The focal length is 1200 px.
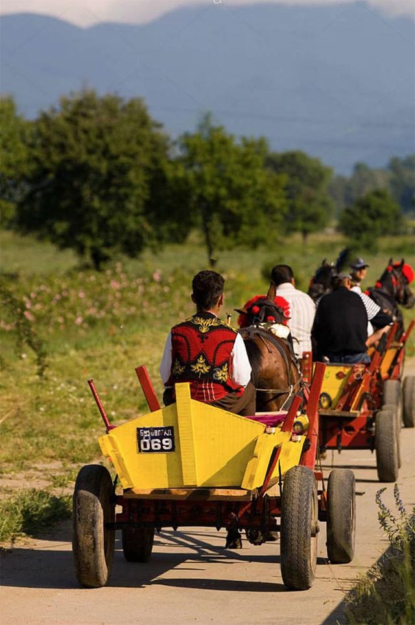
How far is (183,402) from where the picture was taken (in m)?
7.05

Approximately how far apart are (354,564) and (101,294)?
21076mm

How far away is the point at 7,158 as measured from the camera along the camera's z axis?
4938cm

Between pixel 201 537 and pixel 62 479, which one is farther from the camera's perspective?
pixel 62 479

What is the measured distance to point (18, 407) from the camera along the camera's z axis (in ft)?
50.4

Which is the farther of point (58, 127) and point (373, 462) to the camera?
point (58, 127)

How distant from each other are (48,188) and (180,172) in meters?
6.45

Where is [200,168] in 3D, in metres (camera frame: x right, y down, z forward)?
(-0.38, -7.26, 60.69)

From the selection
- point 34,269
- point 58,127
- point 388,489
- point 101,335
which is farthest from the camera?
point 34,269

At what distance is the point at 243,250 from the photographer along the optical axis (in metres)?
62.3

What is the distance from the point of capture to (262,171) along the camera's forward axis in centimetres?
6219

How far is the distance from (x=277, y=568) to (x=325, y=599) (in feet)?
3.31

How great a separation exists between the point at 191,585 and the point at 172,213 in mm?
53274

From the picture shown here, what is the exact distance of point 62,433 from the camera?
13984mm

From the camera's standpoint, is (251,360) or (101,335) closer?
(251,360)

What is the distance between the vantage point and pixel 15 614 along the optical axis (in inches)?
274

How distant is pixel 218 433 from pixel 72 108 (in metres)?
52.2

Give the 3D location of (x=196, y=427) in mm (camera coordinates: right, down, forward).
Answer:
(-63, 675, 7082)

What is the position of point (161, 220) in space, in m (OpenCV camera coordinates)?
(-2.32, -4.66, 60.97)

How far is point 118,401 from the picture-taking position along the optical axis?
16.0 m

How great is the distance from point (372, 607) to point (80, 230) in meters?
52.5

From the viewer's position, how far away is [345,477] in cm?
798

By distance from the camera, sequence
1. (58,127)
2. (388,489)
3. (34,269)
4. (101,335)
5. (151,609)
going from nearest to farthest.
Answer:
(151,609), (388,489), (101,335), (58,127), (34,269)
